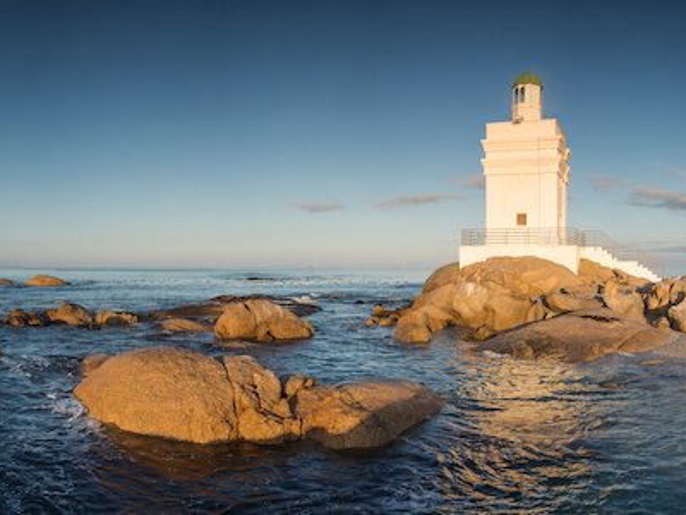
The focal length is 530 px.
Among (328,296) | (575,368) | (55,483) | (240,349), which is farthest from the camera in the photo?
(328,296)

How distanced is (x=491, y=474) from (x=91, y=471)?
4.97m

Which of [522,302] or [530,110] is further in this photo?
[530,110]

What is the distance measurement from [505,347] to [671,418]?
706 centimetres

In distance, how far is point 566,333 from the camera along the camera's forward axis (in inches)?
628

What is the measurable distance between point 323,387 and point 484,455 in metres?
2.86

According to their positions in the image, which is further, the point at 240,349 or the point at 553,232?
the point at 553,232

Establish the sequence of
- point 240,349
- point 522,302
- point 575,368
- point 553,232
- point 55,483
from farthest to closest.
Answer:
point 553,232, point 522,302, point 240,349, point 575,368, point 55,483

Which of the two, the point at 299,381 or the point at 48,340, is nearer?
the point at 299,381

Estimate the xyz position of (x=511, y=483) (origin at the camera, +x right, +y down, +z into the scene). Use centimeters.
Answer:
(198, 268, 655)

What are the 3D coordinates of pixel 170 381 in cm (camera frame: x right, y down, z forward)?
(-273, 198, 822)

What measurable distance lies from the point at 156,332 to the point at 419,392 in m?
13.4

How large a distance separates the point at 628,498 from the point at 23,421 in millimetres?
8542

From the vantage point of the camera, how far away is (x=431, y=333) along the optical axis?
752 inches

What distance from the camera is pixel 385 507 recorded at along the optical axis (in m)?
5.87

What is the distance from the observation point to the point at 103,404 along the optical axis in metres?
8.34

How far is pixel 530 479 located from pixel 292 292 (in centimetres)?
4523

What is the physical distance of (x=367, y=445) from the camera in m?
7.69

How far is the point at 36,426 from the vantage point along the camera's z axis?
7941mm

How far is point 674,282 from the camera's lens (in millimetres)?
19779

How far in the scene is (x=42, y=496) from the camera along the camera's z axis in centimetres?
568

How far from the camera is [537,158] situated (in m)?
32.6

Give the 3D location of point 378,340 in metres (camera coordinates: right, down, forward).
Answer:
(1.18, 2.91, 18.80)
